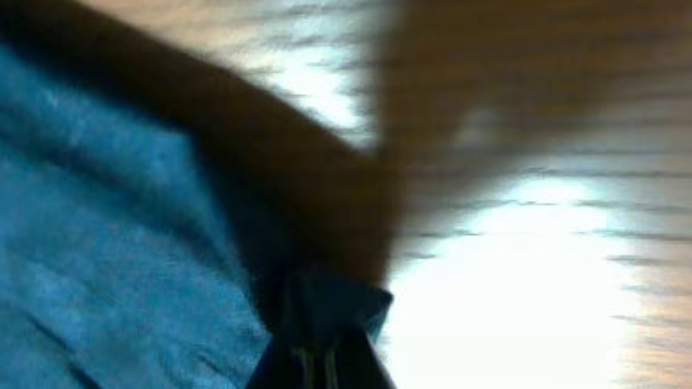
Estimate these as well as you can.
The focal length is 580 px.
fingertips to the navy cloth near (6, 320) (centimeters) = 8
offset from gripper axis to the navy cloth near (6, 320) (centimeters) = left 7, then down 2
